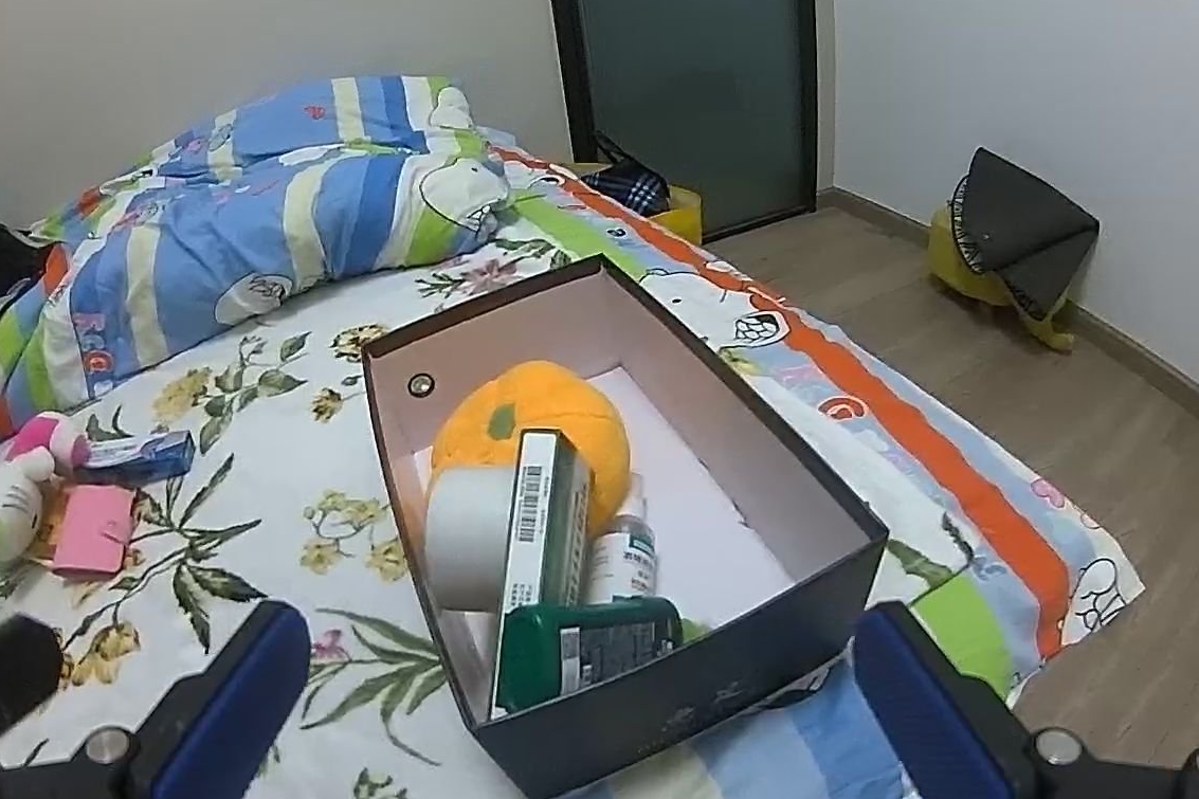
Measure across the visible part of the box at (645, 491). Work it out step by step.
True span ≈ 21.2 cm
Edges: (415, 588), (792, 431)
Span in the image = √((792 − 415)² + (588 − 431)²) = 408 px
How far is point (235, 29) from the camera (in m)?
1.034
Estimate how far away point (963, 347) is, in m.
1.398
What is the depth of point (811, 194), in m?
2.019
